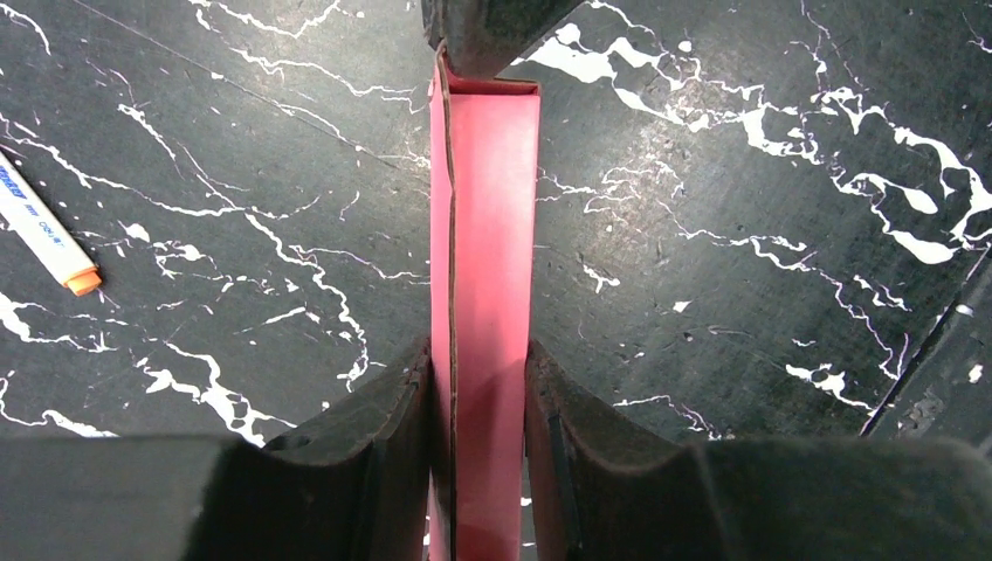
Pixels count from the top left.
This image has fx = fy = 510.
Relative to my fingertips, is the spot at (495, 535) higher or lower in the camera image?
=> The spot at (495, 535) is lower in the camera image.
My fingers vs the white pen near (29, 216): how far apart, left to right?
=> 17.1 centimetres left.
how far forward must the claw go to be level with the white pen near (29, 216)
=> Looks like 5.9 centimetres.
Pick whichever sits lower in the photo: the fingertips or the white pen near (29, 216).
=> In the photo, the fingertips appear lower than the white pen near (29, 216).
